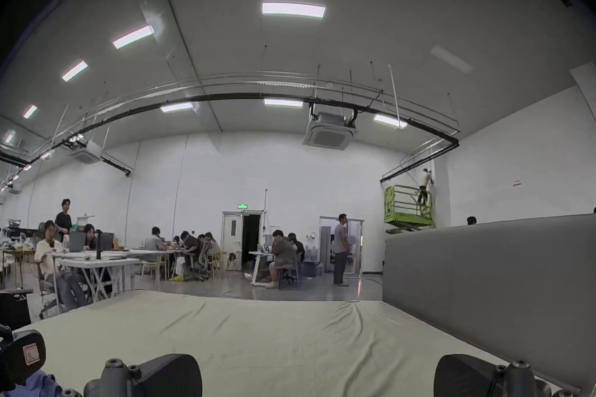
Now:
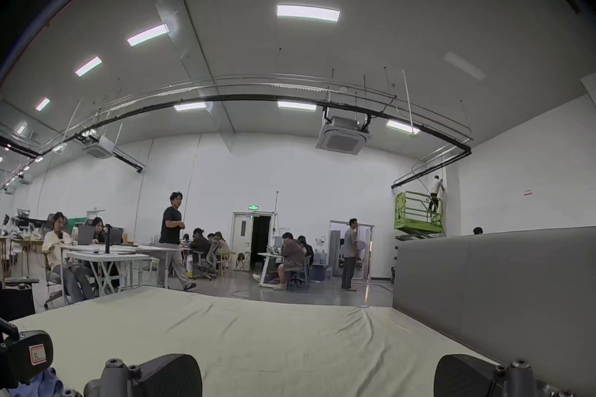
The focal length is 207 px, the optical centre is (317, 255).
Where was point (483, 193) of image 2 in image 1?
[472, 184]
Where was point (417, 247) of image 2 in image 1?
[404, 240]
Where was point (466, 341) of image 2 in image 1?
[457, 333]
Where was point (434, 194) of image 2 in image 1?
[423, 187]
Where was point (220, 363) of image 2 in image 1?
[212, 362]
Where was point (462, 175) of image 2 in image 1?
[451, 167]
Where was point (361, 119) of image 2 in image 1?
[348, 114]
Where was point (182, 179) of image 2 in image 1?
[171, 181]
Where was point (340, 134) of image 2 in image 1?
[327, 130]
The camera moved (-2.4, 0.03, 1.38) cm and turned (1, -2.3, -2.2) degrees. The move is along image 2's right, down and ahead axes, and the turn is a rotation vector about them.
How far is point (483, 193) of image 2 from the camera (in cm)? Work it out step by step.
In image 1: (472, 184)
Lens distortion: too large to triangulate
Depth by eye ≈ 553.4 cm
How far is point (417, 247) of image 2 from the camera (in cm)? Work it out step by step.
In image 1: (404, 240)
Lens distortion: too large to triangulate
Depth by eye ≈ 123.9 cm
